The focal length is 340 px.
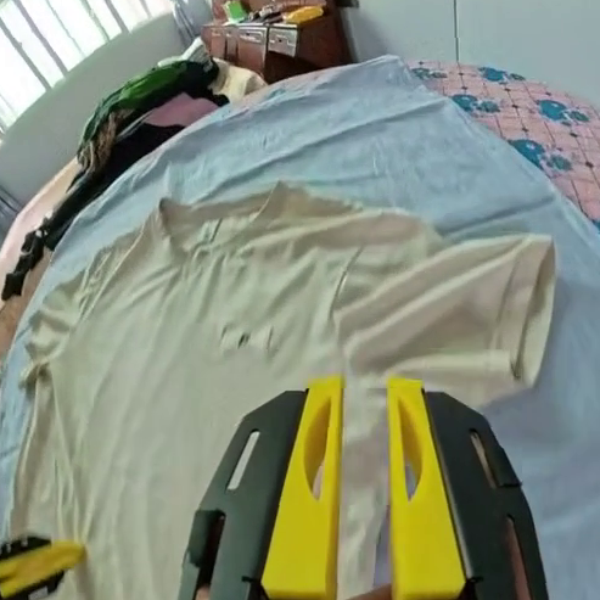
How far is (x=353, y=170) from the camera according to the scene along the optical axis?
549 mm

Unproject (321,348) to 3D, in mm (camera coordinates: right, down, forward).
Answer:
(24, 54, 383)

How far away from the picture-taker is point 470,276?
1.112ft

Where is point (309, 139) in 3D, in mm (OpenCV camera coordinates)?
(9, -315, 651)

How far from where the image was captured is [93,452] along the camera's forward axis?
434 millimetres

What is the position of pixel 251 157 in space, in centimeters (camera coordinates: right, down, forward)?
(-10.4, -29.1, 68.7)

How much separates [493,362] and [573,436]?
109 millimetres

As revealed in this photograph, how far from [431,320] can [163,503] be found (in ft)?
1.223

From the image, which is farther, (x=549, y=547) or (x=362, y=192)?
(x=362, y=192)

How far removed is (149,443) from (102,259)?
1.563ft

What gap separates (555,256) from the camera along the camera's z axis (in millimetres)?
344

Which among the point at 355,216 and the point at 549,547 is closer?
the point at 549,547

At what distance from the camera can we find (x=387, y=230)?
43.8cm

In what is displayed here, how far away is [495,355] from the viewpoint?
0.949 ft

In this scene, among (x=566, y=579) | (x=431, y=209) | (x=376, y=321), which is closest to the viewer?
(x=566, y=579)

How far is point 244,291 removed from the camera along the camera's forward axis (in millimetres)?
476

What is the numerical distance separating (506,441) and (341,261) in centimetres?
29.1

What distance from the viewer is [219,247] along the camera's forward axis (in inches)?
21.77

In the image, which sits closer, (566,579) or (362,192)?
(566,579)

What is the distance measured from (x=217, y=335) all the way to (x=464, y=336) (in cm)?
30.7

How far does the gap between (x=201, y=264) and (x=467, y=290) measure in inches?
15.58

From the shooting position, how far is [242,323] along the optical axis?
0.446 m

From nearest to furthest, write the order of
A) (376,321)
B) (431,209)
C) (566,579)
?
(566,579) → (376,321) → (431,209)
